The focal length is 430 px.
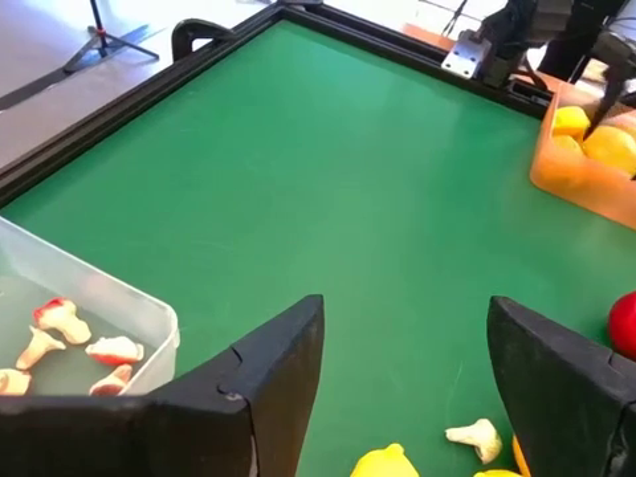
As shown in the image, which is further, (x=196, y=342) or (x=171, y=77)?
(x=171, y=77)

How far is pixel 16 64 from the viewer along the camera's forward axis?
1.91 meters

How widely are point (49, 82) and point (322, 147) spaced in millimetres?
1814

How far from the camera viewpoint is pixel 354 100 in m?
0.60

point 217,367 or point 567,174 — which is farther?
point 567,174

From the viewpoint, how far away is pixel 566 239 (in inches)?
18.73

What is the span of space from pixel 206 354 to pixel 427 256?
0.23 m

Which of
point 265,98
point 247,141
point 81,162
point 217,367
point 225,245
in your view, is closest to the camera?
point 217,367

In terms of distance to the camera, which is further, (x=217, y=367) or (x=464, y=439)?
(x=464, y=439)

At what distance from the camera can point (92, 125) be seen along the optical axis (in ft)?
1.52

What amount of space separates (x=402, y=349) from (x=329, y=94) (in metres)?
0.38

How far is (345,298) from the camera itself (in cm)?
38.4

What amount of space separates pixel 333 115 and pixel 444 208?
196 millimetres

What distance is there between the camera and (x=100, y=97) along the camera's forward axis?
1857 mm

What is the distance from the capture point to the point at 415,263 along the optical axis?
42.2 centimetres

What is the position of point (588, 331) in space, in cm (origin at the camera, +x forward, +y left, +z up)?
(39.4, -26.7, -9.2)

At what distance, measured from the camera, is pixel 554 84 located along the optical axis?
0.69 m

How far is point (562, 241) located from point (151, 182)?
0.45m

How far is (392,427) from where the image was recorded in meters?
0.31

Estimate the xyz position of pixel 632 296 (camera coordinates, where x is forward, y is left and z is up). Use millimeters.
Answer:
(365, -291, -53)

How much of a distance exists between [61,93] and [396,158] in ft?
5.89

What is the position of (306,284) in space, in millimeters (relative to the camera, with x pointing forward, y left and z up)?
(388, 9, -41)

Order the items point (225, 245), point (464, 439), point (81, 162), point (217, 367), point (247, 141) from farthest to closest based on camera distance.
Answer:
point (247, 141), point (81, 162), point (225, 245), point (464, 439), point (217, 367)
